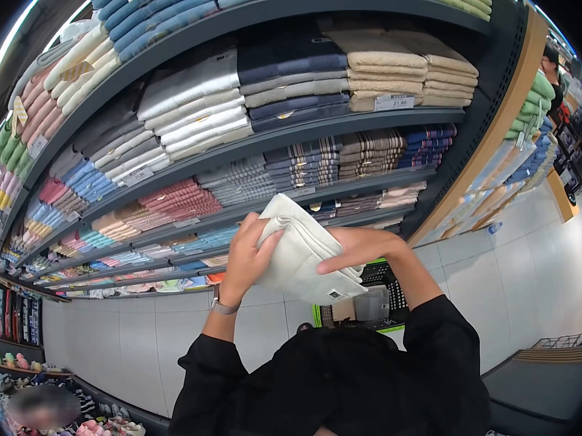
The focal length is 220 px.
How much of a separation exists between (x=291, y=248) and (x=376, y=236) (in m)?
0.134

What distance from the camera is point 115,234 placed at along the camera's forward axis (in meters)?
0.718

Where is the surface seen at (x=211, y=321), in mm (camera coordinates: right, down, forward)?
(-143, 185, 350)

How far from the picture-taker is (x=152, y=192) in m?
0.537

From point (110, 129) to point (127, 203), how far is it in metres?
0.318

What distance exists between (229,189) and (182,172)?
0.163 meters

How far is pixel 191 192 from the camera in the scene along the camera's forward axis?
0.569 metres

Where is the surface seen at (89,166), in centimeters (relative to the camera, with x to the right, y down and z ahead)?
(-52.1, -14.7, 38.8)

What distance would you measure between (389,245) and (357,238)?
2.04 inches

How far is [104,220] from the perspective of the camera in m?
0.629

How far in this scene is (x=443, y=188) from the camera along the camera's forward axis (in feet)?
2.168

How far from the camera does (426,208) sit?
0.825 m

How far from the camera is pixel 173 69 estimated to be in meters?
0.376

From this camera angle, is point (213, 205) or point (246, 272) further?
point (213, 205)

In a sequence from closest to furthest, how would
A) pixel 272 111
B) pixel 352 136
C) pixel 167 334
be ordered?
pixel 272 111 < pixel 352 136 < pixel 167 334

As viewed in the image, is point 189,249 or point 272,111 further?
point 189,249

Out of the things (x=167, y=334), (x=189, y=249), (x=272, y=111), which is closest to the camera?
(x=272, y=111)

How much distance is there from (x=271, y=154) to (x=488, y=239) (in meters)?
2.055

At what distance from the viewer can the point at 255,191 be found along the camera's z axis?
0.673 meters

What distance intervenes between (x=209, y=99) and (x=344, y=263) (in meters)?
0.367

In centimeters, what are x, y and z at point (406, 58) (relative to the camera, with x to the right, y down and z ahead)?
(21.8, -30.5, 29.6)

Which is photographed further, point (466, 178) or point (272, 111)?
point (466, 178)

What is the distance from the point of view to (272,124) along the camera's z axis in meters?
0.436
